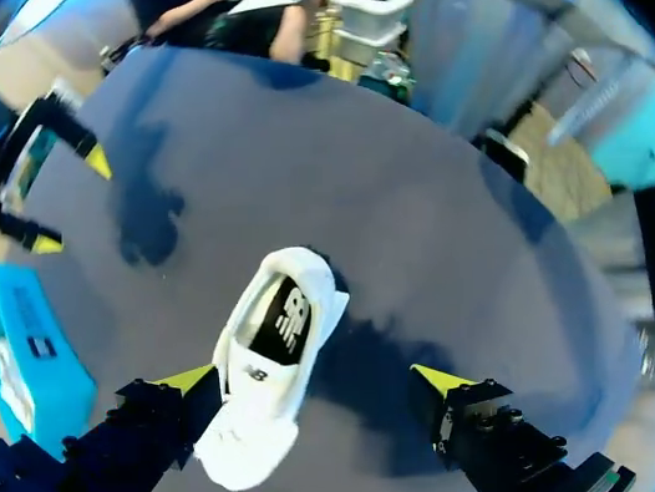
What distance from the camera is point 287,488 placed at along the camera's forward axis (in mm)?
227

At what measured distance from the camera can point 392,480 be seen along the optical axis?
8.94 inches

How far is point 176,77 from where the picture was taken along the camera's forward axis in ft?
1.323

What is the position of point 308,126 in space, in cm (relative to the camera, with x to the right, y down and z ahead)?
(-2.6, -17.1, 34.7)

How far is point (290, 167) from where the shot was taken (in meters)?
0.331

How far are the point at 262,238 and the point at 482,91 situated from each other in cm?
61.1

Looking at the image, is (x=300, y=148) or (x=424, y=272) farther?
(x=300, y=148)

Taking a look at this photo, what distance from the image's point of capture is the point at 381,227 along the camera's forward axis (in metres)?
0.308

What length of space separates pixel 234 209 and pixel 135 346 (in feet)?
0.794

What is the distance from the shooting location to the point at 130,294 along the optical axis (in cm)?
29.5

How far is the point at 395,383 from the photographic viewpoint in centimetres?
26.3

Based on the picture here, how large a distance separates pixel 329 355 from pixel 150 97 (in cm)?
58.8

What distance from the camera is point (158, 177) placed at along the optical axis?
0.339 metres

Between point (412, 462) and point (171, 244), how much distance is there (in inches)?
16.86

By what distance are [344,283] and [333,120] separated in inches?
9.07

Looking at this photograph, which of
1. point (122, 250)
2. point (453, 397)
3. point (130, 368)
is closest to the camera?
point (453, 397)

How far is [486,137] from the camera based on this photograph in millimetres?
836

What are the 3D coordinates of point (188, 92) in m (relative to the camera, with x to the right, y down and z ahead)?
(-0.254, -0.297, 0.385)

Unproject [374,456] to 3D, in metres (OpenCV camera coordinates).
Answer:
(0.060, 0.250, 0.239)

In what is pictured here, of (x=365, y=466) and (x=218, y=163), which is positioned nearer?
(x=365, y=466)

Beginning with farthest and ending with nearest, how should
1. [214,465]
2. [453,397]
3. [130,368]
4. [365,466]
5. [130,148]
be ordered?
[130,148] > [130,368] > [365,466] > [214,465] > [453,397]

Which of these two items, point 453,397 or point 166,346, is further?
point 166,346

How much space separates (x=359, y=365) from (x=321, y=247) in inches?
5.56
